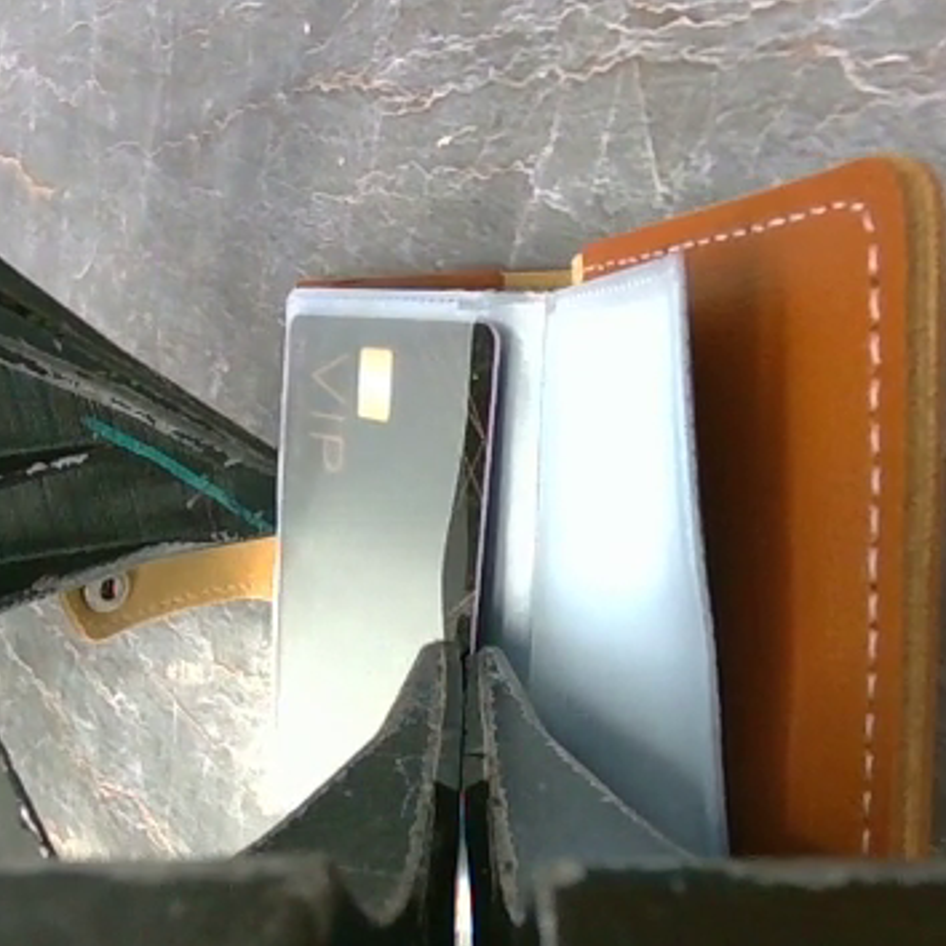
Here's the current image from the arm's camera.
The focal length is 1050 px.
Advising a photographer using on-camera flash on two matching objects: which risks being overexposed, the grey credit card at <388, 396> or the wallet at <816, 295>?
the wallet
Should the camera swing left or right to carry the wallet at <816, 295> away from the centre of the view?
left
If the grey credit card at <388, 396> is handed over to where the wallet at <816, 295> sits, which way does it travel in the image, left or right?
right
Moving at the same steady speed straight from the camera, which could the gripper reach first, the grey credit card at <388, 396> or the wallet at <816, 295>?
the wallet
